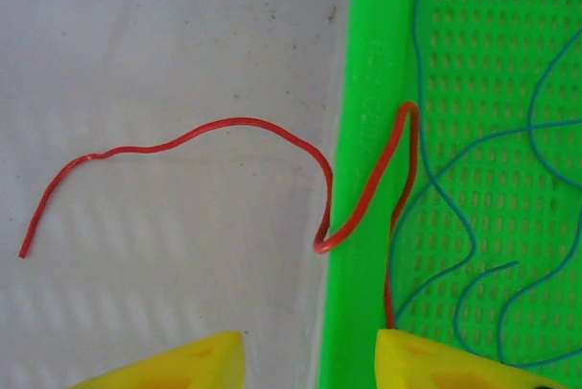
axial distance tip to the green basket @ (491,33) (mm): 145
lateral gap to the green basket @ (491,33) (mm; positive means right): 95
